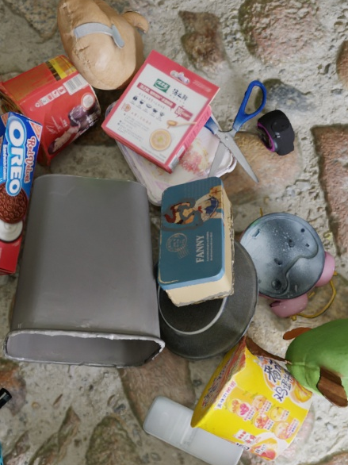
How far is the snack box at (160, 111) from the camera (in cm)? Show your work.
Edge pixels: (189, 70), (134, 152)
Physical size ≈ 13.6 cm
Size in pixels = √((189 − 134)² + (152 − 70)²) = 99 px
Focal length ≈ 730 px
Distance = focal length × physical size / size in pixels = 730 × 13.6 / 99 = 100.3 cm
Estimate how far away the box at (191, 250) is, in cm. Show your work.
Edge pixels: (197, 180), (196, 303)
Physical size ≈ 15.9 cm
Size in pixels = √((197 − 196)² + (303 − 180)²) = 123 px
Distance = focal length × physical size / size in pixels = 730 × 15.9 / 123 = 94.4 cm
